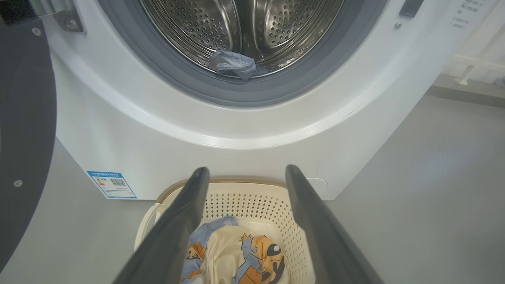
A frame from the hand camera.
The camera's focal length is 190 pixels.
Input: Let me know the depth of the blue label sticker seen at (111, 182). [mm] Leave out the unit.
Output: 399
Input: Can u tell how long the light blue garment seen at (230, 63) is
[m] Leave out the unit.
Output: 0.103
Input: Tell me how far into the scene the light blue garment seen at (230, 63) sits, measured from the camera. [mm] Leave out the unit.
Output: 328
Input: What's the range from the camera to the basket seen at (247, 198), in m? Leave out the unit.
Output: 0.434
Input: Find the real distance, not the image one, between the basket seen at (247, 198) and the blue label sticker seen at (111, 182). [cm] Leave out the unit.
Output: 29.2
